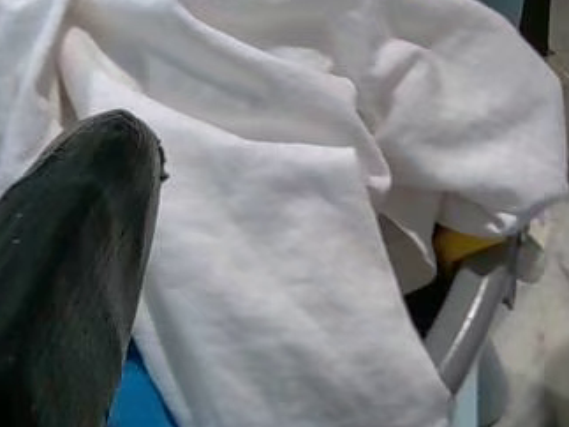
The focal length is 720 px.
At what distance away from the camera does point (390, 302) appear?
18.8 cm

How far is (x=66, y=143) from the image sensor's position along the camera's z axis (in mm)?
90

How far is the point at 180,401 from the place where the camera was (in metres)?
0.171

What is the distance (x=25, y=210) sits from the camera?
0.072 metres

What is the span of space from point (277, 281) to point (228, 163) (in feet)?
0.102

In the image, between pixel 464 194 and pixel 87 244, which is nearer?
pixel 87 244

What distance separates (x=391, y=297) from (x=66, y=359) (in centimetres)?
13.0

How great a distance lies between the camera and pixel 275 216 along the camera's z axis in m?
0.176

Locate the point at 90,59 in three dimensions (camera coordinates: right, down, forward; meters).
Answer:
(-0.049, -0.039, 0.179)

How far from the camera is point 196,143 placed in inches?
6.92

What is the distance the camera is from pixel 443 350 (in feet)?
0.733

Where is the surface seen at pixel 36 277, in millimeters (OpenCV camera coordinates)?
(-22, 6, 66)

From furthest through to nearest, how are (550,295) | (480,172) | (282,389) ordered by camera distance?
1. (550,295)
2. (480,172)
3. (282,389)

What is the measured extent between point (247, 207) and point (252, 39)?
4.5 centimetres

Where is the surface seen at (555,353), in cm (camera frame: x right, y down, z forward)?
(33.0, 16.9, 86.4)

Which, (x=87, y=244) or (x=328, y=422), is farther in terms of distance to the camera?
(x=328, y=422)

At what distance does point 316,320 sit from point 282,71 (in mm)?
63

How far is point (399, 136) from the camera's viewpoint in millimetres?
201

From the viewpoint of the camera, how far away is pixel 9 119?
175 millimetres

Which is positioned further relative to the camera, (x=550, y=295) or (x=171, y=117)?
(x=550, y=295)

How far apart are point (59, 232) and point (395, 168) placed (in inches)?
5.61

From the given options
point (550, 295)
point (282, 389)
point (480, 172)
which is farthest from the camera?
point (550, 295)
